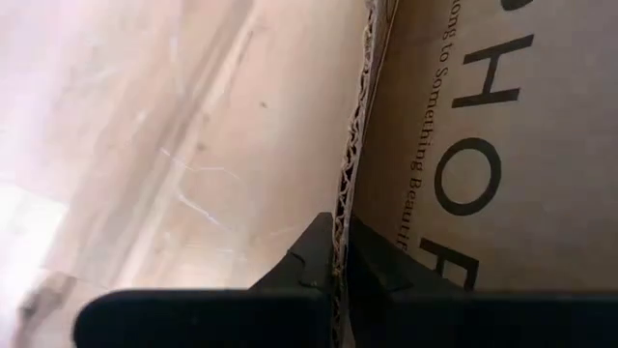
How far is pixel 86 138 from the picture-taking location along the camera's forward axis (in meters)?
0.155

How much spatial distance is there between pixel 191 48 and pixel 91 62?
0.161 ft

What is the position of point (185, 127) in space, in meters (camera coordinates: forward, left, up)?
(0.162, 0.063, 0.025)

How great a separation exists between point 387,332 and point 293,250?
0.027 m

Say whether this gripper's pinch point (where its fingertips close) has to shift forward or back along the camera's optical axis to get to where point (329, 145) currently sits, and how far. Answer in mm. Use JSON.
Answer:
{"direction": "forward", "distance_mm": 65}

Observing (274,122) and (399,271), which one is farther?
(274,122)

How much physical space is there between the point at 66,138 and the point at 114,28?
60 millimetres

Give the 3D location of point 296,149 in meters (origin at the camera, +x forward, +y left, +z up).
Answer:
(0.172, 0.005, 0.014)

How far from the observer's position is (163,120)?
0.526ft

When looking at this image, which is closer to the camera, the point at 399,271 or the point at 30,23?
the point at 399,271

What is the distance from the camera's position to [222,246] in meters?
0.166

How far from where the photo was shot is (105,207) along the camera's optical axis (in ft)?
0.513

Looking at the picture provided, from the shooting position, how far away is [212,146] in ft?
0.540

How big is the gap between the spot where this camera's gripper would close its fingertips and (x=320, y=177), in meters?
0.067

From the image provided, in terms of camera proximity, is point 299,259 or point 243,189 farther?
point 243,189

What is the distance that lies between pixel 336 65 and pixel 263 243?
10.6 centimetres

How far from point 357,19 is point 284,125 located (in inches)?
2.90

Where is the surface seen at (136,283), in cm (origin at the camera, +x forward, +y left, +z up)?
(15.9, 8.7, -5.6)

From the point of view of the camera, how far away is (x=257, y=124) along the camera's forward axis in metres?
0.168

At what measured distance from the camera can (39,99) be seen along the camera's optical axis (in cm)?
15.1

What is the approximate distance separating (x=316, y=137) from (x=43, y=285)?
15.5cm

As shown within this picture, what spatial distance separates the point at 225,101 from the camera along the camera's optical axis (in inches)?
6.51

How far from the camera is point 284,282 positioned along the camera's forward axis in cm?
6.0

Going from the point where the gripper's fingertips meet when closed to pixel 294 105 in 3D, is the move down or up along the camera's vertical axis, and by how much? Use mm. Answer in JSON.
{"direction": "up", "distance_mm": 56}

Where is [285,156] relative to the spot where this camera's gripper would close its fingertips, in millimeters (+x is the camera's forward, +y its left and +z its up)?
(62, 22, 28)
